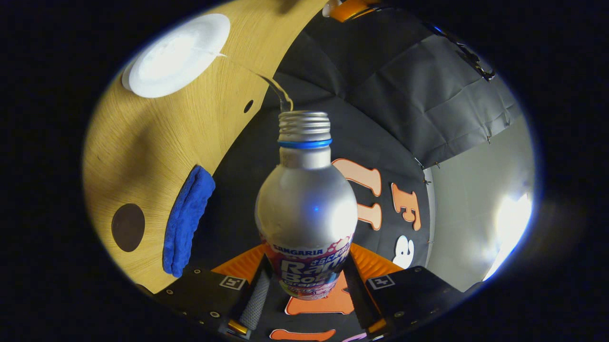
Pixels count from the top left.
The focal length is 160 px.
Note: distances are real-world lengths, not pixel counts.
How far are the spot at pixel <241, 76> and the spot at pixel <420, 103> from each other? 96.0 centimeters.
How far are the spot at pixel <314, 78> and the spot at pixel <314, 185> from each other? 84.7 centimeters.
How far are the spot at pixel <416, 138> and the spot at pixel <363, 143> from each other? 55.2 centimeters.
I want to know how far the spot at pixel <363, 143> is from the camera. 74.7 centimeters.
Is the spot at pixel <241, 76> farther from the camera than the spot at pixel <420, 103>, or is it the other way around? The spot at pixel <420, 103>.
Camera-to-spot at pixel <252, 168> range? 47.8 centimeters.
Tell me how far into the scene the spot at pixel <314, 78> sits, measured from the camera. 67.4 centimeters.
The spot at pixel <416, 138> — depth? 89.2 centimeters.
